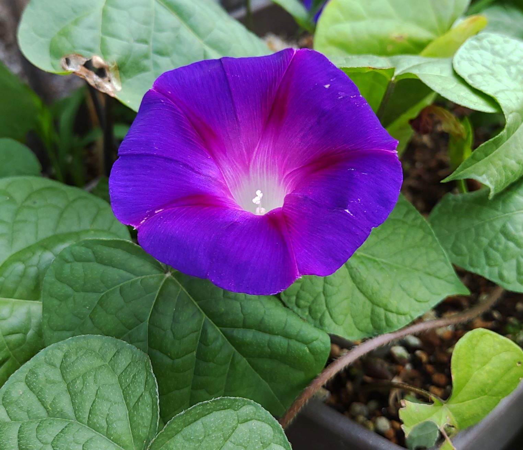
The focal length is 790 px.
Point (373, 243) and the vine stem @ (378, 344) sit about 3 centimetres from each other.
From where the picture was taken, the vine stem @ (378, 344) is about 24 centimetres away.
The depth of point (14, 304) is 23 centimetres.
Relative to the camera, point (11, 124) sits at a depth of 32 centimetres.
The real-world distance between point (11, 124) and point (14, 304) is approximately 11 centimetres.
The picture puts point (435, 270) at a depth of 24 centimetres.
